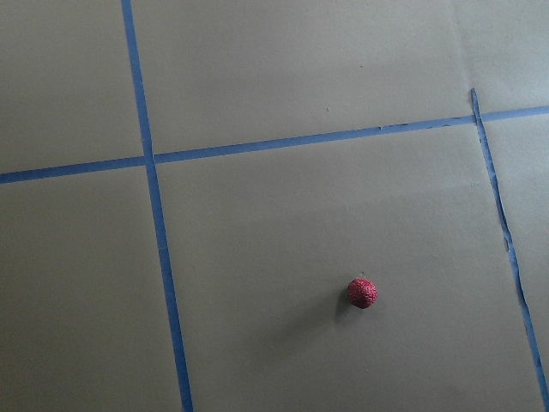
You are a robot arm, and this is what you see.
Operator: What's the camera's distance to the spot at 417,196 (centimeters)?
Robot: 46.7
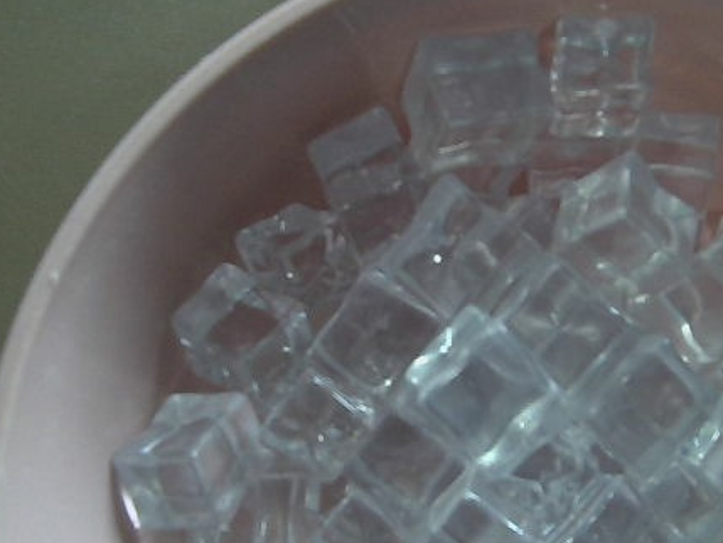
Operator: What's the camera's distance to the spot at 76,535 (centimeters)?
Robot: 14.7
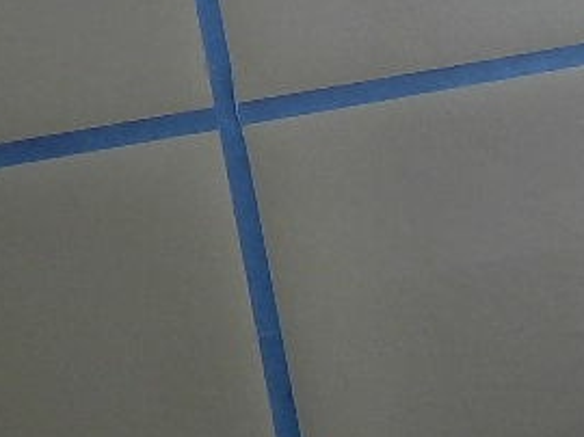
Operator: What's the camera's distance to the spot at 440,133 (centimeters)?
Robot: 42.6
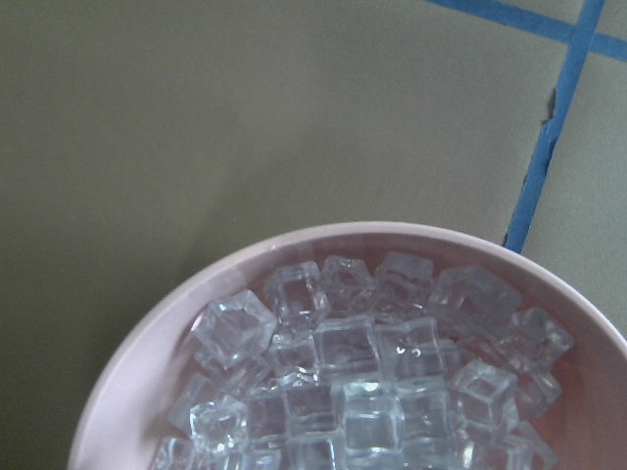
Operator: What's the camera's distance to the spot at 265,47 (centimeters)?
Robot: 23.4
